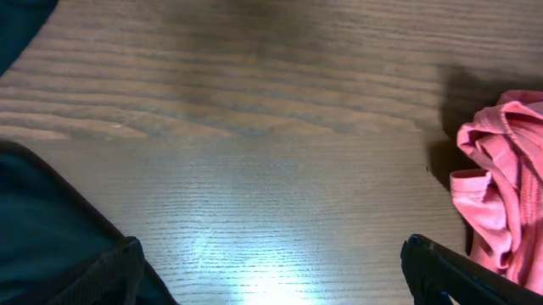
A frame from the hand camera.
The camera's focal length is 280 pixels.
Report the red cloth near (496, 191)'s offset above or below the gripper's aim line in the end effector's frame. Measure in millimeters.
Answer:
down by 56
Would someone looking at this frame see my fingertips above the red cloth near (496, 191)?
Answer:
no
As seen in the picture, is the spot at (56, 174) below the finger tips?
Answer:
no
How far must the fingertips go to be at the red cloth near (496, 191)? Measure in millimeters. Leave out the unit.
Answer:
228
